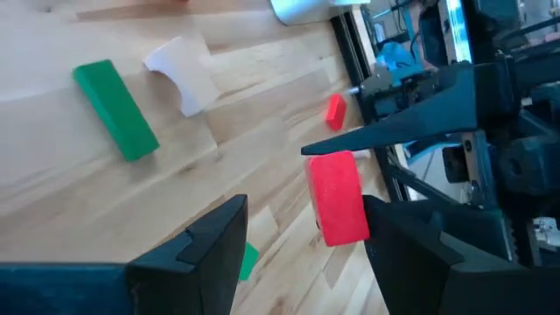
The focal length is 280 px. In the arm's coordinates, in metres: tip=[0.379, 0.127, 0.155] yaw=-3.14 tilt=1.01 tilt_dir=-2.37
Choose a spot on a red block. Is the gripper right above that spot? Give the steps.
Red block: pixel (333, 176)
Where the gripper would land: (127, 225)
Gap right in the picture ≈ 0.001 m
Gap up in the picture ≈ 0.012 m
Picture right, in the arm's axes = (cos(yaw), sin(yaw)) = (cos(-3.14), sin(-3.14)) = (-1.000, -0.002)
Picture up, in the arm's axes = (-sin(yaw), cos(yaw)) = (0.002, -1.000)
Move = gap right × picture right + gap up × picture up = 0.001 × (-1.000, -0.002) + 0.012 × (0.002, -1.000) = (-0.001, -0.012) m
New position = tip + move = (0.379, 0.127) + (-0.001, -0.012) = (0.378, 0.115) m
Length of the move = √((-0.001)² + (-0.012)²) = 0.012 m
Lined up (within 0.02 m)? 0.012 < 0.02, so yes
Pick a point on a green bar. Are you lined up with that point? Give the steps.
Green bar: pixel (96, 75)
Where the gripper would land: (127, 225)
Gap right in the picture ≈ -0.044 m
Gap up in the picture ≈ 0.104 m
Picture right, in the arm's axes = (cos(yaw), sin(yaw)) = (cos(-3.14), sin(-3.14)) = (-1.000, -0.002)
Picture up, in the arm's axes = (-sin(yaw), cos(yaw)) = (0.002, -1.000)
Move = gap right × picture right + gap up × picture up = -0.044 × (-1.000, -0.002) + 0.104 × (0.002, -1.000) = (0.044, -0.104) m
New position = tip + move = (0.379, 0.127) + (0.044, -0.104) = (0.423, 0.023) m
Length of the move = √(0.044² + (-0.104)²) = 0.113 m
Lined up (within 0.02 m)? 0.113 ≥ 0.02, so no
